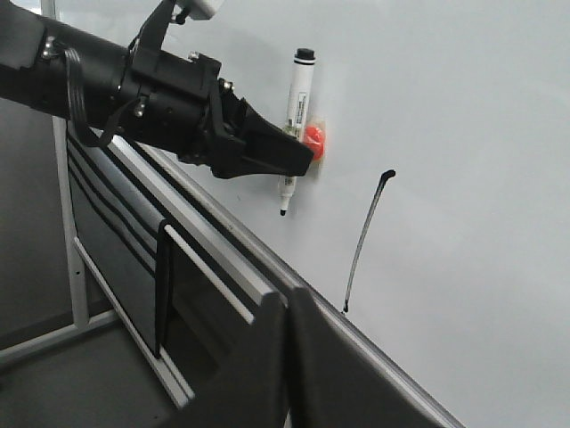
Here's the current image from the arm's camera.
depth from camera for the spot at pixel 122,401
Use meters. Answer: 1.130 metres
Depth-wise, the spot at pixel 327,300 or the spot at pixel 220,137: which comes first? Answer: the spot at pixel 220,137
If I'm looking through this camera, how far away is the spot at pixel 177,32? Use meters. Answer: 0.468 metres
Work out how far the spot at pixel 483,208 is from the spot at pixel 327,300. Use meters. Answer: 0.169 metres
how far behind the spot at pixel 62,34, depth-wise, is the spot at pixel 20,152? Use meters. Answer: 0.649 metres
